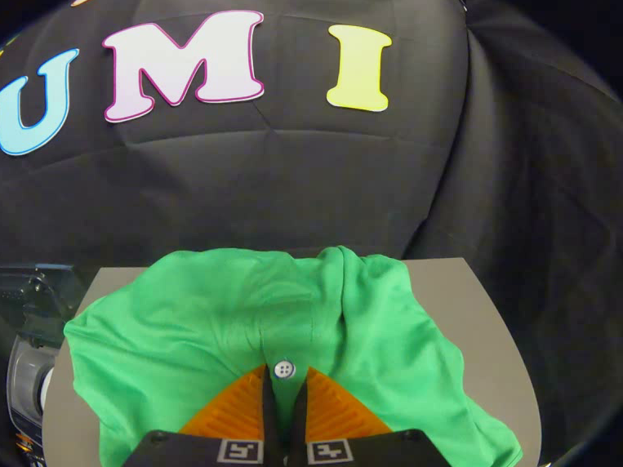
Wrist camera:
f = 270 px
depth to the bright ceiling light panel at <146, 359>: no bright ceiling light panel in view
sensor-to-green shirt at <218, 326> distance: 14.7 cm
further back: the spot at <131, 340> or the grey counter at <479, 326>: the grey counter at <479, 326>
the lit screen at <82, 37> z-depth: not in this picture
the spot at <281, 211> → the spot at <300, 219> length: 5.9 cm
